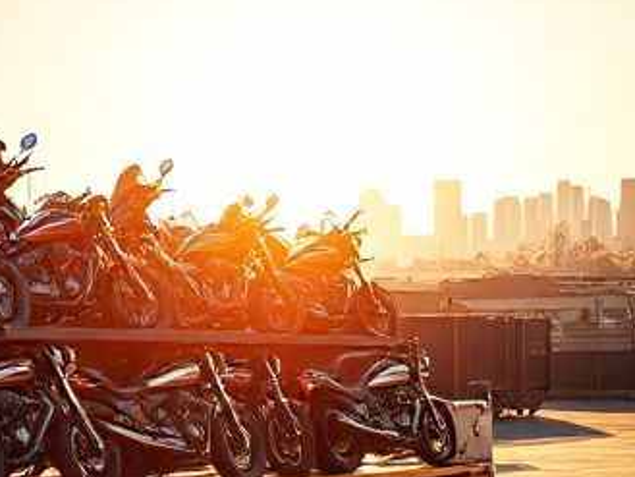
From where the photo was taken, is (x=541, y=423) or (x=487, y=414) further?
(x=541, y=423)

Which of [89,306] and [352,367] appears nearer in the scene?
[89,306]

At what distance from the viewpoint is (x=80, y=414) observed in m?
16.0

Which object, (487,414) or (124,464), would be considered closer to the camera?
(124,464)

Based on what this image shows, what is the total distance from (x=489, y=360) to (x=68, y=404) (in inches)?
1808

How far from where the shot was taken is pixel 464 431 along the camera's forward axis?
2281 centimetres

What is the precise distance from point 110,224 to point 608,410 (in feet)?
179

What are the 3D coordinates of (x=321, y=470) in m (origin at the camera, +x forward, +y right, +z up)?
(20.01, 0.04, -2.29)

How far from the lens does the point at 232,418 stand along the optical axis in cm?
1808

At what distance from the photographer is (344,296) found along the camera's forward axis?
70.3 feet

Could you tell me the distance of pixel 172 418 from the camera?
57.9ft

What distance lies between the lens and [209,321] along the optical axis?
735 inches

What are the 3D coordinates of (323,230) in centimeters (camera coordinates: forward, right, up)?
(2149, 6, 8)

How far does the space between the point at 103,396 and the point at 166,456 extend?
104 centimetres

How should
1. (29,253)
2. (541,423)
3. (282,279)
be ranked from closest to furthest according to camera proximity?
(29,253) → (282,279) → (541,423)

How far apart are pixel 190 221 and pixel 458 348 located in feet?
138

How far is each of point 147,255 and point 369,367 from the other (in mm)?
4184

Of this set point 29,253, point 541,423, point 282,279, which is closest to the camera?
point 29,253

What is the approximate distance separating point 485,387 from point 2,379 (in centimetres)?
1128

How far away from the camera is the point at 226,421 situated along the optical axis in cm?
1804

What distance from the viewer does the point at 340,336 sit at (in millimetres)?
20814

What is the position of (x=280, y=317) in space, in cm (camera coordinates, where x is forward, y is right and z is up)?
(1973, -36, -77)

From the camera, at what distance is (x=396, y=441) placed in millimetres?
21153
